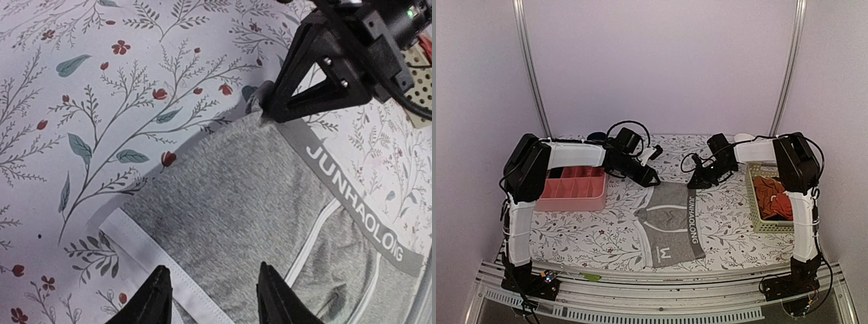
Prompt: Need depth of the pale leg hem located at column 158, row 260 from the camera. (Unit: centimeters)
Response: 14.0 cm

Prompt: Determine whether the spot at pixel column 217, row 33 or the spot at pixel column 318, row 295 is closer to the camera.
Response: The spot at pixel column 318, row 295

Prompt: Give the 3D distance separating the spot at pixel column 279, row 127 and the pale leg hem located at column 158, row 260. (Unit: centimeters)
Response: 14.2 cm

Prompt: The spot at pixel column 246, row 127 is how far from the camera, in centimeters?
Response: 18.0 cm

